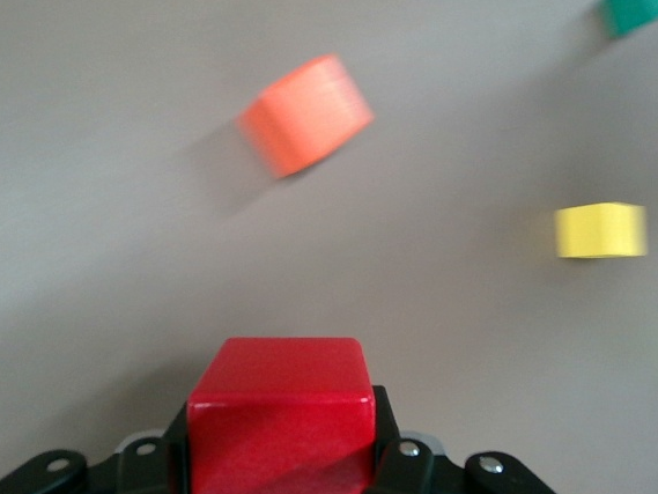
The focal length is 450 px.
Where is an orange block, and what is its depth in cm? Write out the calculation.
Location: (304, 117)
Endpoints: (281, 80), (329, 153)
Apparent size = √((329 - 281)² + (153 - 80)²) = 87 px
Actual size ≈ 5.0 cm
Depth = focal length × actual size / apparent size = 450 × 5.0 / 87 = 25.9 cm
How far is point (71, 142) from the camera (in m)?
0.237
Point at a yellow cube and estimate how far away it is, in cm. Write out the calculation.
Location: (599, 230)
Endpoints: (599, 204), (602, 257)
Apparent size = √((602 - 599)² + (257 - 204)²) = 53 px
Actual size ≈ 4.9 cm
Depth = focal length × actual size / apparent size = 450 × 4.9 / 53 = 41.6 cm
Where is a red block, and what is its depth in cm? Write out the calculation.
Location: (281, 407)
Endpoints: (189, 424), (374, 424)
Apparent size = 374 - 189 = 185 px
Actual size ≈ 4.9 cm
Depth = focal length × actual size / apparent size = 450 × 4.9 / 185 = 11.9 cm
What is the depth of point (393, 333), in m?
0.329
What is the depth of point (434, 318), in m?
0.349
